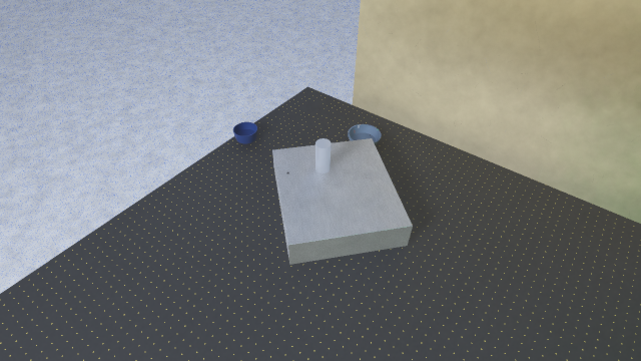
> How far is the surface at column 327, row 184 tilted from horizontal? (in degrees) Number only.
0
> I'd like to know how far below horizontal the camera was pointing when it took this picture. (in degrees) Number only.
44
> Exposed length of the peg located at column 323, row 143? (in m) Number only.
0.055
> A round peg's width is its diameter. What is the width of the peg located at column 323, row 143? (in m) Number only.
0.025
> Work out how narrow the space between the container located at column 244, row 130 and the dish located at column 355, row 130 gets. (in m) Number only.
0.183
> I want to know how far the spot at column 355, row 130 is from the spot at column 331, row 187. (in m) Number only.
0.214
